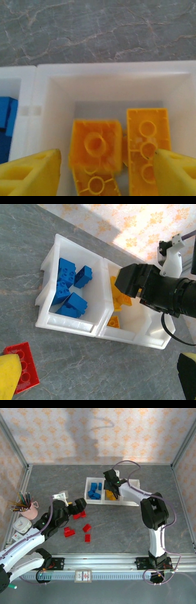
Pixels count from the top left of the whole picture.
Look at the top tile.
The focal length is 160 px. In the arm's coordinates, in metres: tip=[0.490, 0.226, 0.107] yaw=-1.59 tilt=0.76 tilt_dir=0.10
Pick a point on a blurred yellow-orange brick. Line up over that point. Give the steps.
Blurred yellow-orange brick: pixel (96, 145)
Where the gripper would land: (111, 154)
Gap right in the image ≈ -0.011 m
Gap up in the image ≈ 0.007 m
Image right, in the arm's axes = (cos(yaw), sin(yaw)) = (cos(-1.59), sin(-1.59)) = (-0.019, -1.000)
Image up, in the arm's axes = (-sin(yaw), cos(yaw)) = (1.000, -0.019)
Move = gap right * image right + gap up * image up = -0.011 * (-0.019, -1.000) + 0.007 * (1.000, -0.019) = (0.007, 0.011) m
New position = tip + move = (0.490, 0.226) + (0.007, 0.011) = (0.497, 0.237) m
Distance to move = sqrt(0.007^2 + 0.011^2) = 0.013 m
Lined up before the move (within 0.02 m)? 0.013 < 0.02, so yes
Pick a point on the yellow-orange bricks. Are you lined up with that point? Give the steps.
Yellow-orange bricks: pixel (148, 143)
Where the gripper would land: (111, 154)
Gap right in the image ≈ 0.028 m
Gap up in the image ≈ 0.009 m
Image right, in the arm's axes = (cos(yaw), sin(yaw)) = (cos(-1.59), sin(-1.59)) = (-0.019, -1.000)
Image up, in the arm's axes = (-sin(yaw), cos(yaw)) = (1.000, -0.019)
Move = gap right * image right + gap up * image up = 0.028 * (-0.019, -1.000) + 0.009 * (1.000, -0.019) = (0.008, -0.028) m
New position = tip + move = (0.490, 0.226) + (0.008, -0.028) = (0.498, 0.198) m
Distance to move = sqrt(0.008^2 + (-0.028)^2) = 0.029 m
Lined up (within 0.02 m)? 0.029 >= 0.02, so no
